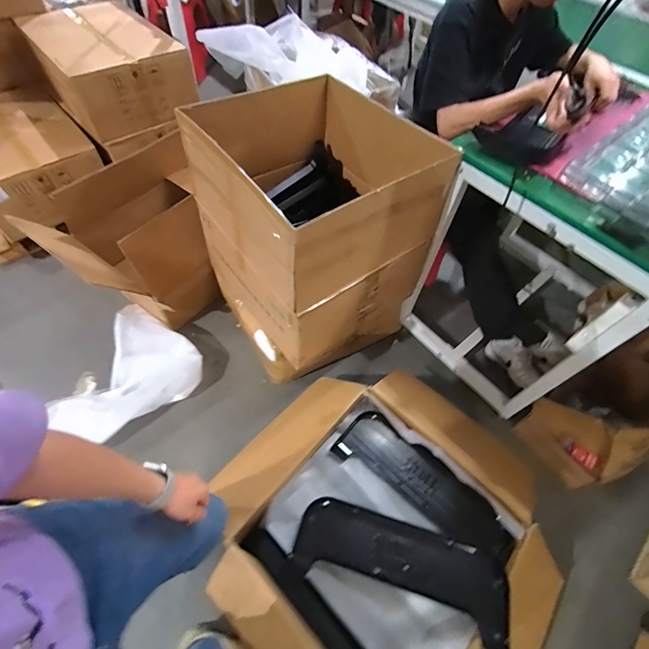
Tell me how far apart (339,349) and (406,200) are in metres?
0.66

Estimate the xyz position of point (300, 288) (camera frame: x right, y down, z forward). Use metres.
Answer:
(-0.054, -0.083, 0.825)

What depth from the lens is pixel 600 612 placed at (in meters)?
1.05

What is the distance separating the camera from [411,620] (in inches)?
32.43

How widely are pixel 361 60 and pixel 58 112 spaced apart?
1.39m

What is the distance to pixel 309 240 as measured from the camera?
0.72 metres

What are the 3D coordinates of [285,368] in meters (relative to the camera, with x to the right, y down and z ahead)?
(-0.140, 0.156, 1.285)

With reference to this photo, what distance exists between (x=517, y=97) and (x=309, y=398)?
38.38 inches

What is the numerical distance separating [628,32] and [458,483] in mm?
1984

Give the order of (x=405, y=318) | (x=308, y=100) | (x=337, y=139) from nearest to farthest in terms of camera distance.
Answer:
(x=308, y=100) → (x=337, y=139) → (x=405, y=318)

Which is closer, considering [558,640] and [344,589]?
[344,589]

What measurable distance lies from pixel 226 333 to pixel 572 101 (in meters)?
1.28

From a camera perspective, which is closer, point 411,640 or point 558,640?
point 411,640

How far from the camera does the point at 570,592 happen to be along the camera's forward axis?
113.1cm

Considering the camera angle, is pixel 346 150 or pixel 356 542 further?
pixel 346 150

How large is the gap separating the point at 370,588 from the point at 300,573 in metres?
0.17

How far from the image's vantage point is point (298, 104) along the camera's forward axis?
1.08 metres

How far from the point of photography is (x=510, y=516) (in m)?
0.94

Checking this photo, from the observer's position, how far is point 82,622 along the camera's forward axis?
0.37m

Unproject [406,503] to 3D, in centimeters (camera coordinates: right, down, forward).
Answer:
(22.4, 48.8, 97.9)

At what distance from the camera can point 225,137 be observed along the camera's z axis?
1.00 metres

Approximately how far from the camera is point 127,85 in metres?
1.44

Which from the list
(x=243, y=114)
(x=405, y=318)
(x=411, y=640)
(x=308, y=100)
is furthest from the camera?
(x=405, y=318)
